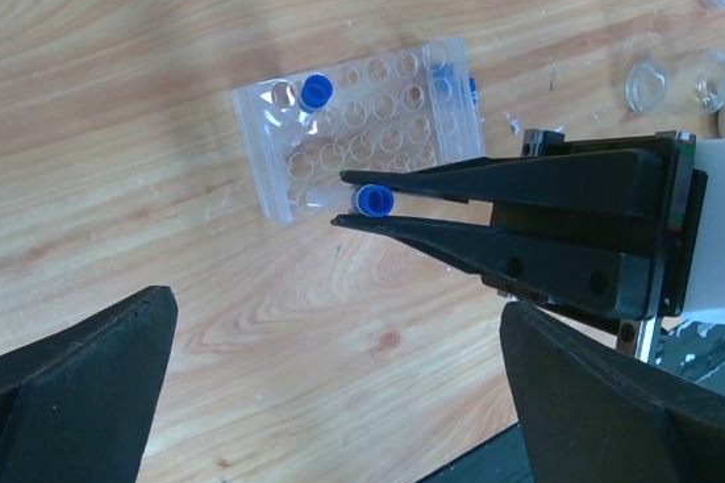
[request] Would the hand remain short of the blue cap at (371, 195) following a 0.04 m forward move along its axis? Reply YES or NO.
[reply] YES.
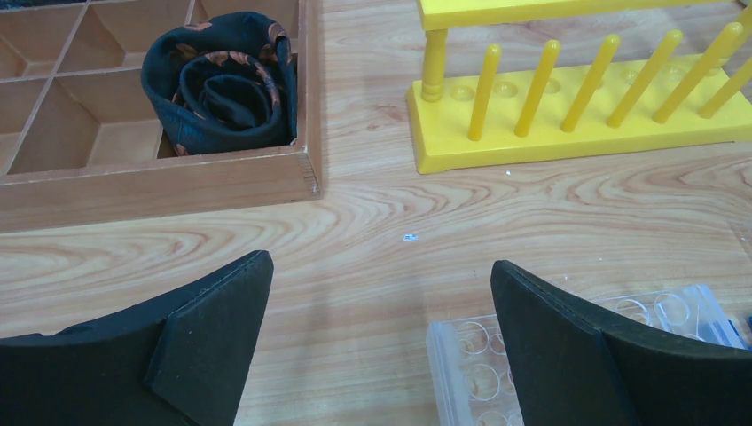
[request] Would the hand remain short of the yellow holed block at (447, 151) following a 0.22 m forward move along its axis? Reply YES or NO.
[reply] NO.
